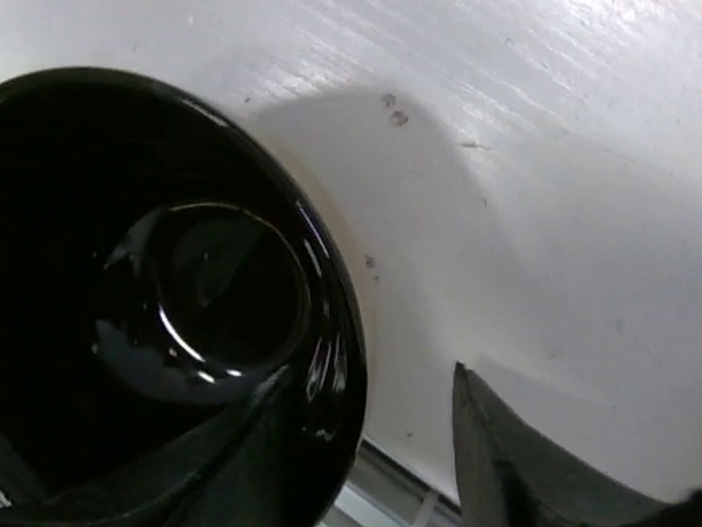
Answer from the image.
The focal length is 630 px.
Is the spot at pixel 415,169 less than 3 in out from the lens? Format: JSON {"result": false}
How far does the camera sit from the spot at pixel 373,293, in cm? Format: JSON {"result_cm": 17.6}
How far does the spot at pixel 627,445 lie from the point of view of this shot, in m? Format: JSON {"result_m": 0.158}
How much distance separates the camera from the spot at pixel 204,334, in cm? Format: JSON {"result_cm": 18.0}
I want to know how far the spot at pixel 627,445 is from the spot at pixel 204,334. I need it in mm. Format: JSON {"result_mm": 119}
